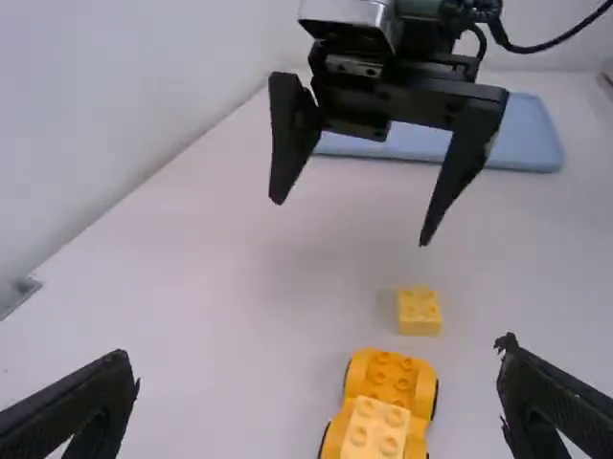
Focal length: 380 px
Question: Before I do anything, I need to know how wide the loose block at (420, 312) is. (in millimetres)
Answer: 33

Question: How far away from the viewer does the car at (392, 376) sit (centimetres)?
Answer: 25

